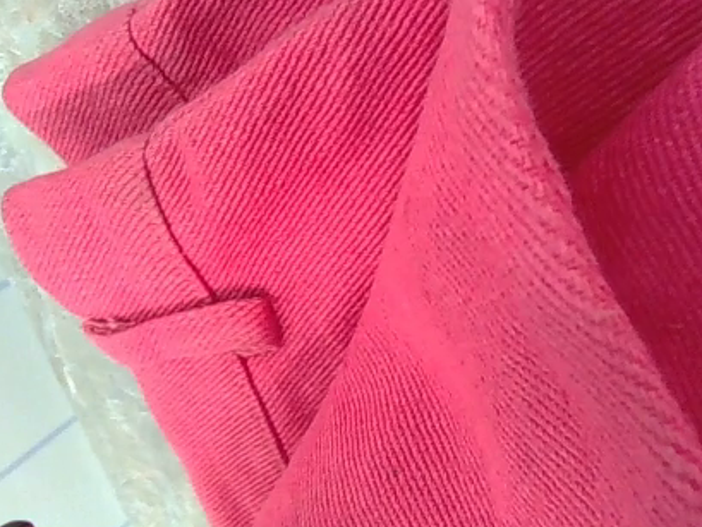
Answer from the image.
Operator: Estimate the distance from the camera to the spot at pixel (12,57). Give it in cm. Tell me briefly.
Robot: 16.7 centimetres or so.
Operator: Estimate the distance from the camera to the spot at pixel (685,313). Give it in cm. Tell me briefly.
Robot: 8.7 centimetres or so.
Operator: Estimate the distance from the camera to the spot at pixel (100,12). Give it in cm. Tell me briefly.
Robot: 14.7 centimetres or so.
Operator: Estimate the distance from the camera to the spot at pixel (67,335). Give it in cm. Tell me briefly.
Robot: 21.3 centimetres or so.
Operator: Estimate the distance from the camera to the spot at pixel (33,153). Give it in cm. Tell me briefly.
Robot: 17.9 centimetres or so.
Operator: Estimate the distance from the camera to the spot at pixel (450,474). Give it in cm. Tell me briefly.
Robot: 9.9 centimetres or so.
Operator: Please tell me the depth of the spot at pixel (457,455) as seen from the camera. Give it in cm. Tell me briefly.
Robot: 9.9 centimetres from the camera.
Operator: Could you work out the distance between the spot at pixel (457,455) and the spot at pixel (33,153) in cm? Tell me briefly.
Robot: Just about 14.0 centimetres.
